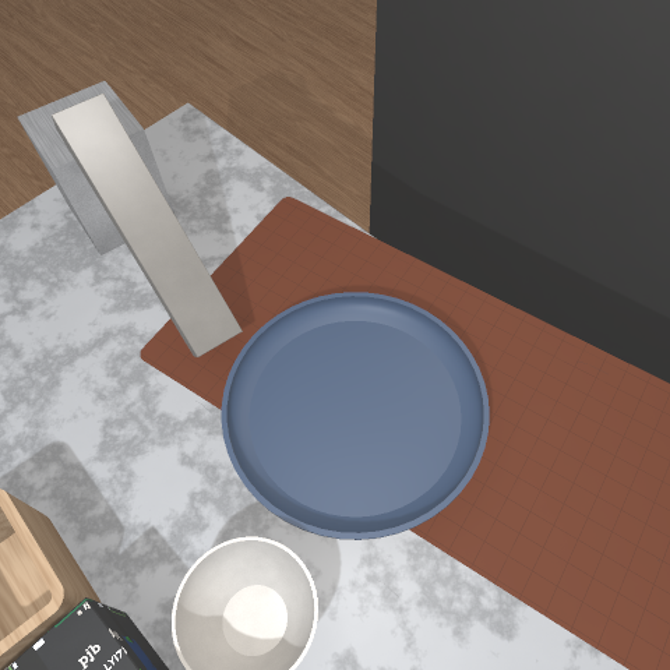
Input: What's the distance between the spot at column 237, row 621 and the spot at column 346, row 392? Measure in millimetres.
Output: 199
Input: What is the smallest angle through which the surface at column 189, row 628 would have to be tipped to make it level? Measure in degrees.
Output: 68
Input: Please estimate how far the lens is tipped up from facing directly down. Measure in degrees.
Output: 31
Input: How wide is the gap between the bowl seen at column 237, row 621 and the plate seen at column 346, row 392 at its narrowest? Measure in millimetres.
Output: 27
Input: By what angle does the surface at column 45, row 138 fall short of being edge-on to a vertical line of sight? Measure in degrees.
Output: 90
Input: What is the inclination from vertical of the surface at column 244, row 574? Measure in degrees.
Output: 35
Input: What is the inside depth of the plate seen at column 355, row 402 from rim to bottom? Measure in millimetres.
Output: 17
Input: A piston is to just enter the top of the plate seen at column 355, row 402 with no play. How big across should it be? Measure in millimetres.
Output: 215
